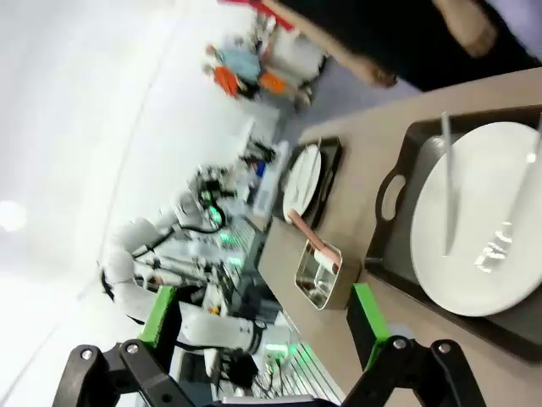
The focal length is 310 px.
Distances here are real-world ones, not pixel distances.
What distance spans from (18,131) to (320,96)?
5.145 meters

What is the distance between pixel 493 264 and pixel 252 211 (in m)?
2.128

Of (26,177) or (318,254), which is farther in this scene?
(26,177)

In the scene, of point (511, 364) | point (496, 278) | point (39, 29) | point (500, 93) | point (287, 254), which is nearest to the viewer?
point (511, 364)

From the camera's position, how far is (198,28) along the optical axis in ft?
14.840

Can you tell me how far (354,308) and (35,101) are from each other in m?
6.032

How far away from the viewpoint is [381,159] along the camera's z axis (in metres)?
0.630

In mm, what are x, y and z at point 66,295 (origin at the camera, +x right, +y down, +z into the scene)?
(-3546, 1511, 4315)

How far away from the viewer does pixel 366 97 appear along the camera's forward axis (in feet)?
8.633

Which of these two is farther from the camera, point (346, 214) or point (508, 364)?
point (346, 214)

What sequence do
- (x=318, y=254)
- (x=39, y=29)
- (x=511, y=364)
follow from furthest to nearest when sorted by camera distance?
1. (x=39, y=29)
2. (x=318, y=254)
3. (x=511, y=364)

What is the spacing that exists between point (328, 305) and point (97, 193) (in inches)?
208.22

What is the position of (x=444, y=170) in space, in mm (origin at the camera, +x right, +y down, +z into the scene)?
(274, -60, 435)

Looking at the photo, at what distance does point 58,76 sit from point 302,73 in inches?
164.62

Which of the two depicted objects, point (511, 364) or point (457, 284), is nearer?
point (511, 364)

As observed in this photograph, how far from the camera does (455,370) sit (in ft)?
0.241

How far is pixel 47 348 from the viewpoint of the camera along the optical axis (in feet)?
9.217

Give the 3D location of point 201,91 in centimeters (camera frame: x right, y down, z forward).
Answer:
(-119.1, -193.7, 481.3)

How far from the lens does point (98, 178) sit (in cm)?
473.8

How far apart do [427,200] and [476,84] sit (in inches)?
8.52

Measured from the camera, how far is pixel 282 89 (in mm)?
4145

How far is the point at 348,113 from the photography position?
2.912 meters

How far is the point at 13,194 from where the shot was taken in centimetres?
415.5
